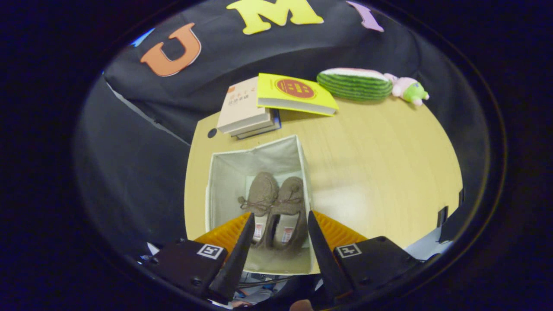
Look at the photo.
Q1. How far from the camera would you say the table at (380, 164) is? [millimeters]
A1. approx. 325 millimeters

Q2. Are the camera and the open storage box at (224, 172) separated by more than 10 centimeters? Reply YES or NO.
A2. YES

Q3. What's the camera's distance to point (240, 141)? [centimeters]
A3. approx. 50.8 centimeters

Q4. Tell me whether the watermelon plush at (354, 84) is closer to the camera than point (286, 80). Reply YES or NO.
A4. YES

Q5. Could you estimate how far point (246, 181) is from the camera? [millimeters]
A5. approx. 383 millimeters

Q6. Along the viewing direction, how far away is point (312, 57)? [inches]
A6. approx. 18.1 inches

